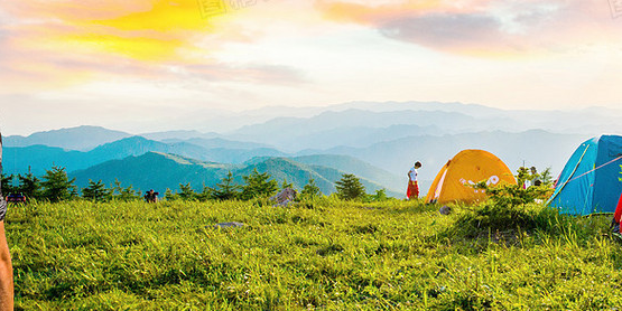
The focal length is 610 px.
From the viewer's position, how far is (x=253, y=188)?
18702 millimetres

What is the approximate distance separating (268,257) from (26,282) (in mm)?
2958

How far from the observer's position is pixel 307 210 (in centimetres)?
1412

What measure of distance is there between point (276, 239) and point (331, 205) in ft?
20.4

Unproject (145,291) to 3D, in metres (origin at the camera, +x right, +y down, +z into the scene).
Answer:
(-1.87, 1.54, 7.31)

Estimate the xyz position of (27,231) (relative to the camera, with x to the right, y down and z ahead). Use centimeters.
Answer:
(-487, 128, 1114)

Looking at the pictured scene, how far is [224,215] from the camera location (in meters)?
13.2

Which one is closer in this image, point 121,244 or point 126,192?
point 121,244

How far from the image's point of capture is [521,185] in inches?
415

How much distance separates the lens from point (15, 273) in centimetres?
810

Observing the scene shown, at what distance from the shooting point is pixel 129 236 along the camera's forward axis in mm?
9928

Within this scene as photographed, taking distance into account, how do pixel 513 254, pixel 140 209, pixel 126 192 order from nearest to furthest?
pixel 513 254
pixel 140 209
pixel 126 192

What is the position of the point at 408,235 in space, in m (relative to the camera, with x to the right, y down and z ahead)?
(1.70, 1.37, 10.58)

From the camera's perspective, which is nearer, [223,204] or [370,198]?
[223,204]

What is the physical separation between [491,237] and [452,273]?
259 cm

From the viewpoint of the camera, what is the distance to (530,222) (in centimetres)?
1019

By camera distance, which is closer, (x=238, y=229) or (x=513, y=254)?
(x=513, y=254)

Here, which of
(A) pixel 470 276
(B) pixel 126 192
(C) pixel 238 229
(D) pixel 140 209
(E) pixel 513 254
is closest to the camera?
(A) pixel 470 276

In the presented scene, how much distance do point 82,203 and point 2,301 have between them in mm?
12911

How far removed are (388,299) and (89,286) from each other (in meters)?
3.56

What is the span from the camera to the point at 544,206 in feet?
34.7

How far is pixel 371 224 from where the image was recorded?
12.0 metres

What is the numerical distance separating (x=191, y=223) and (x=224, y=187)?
5.81 metres
